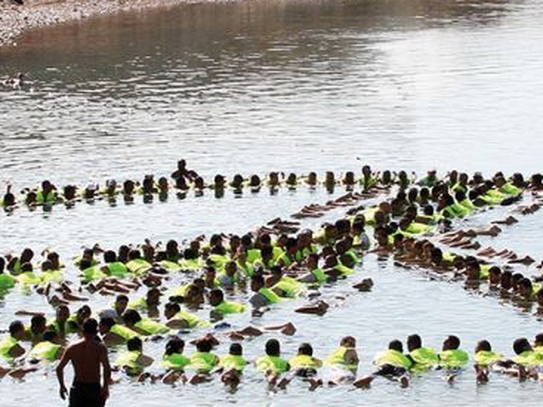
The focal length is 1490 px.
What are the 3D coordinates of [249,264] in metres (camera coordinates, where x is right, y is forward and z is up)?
(-0.39, 26.41, -1.07)

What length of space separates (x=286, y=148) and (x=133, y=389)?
66.3ft

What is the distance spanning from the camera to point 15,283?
2607 centimetres

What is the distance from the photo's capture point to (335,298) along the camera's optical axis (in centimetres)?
2564

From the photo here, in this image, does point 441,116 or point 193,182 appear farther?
point 441,116

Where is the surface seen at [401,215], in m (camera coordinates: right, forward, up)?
(2.72, 31.07, -0.25)

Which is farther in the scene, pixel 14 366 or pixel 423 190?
pixel 423 190

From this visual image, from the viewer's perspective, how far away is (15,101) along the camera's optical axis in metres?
48.5

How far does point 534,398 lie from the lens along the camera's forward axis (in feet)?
67.7

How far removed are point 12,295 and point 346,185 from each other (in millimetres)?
11100

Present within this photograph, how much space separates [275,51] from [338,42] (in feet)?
14.4

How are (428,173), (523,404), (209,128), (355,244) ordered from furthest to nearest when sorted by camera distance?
(209,128), (428,173), (355,244), (523,404)

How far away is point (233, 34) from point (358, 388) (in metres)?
48.4

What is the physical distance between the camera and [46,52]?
59787 mm

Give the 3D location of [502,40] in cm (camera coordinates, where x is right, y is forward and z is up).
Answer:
(1053, 6768, 742)

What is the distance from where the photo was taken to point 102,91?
51.0 metres

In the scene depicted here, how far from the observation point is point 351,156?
39505mm

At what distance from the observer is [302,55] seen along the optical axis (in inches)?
2422

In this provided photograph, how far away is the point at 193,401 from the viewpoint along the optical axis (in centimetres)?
2068

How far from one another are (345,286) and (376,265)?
1517 millimetres

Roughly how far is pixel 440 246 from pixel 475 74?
28311 mm

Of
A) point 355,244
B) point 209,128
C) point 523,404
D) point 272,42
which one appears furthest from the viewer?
point 272,42

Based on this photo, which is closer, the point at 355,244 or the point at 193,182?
the point at 355,244
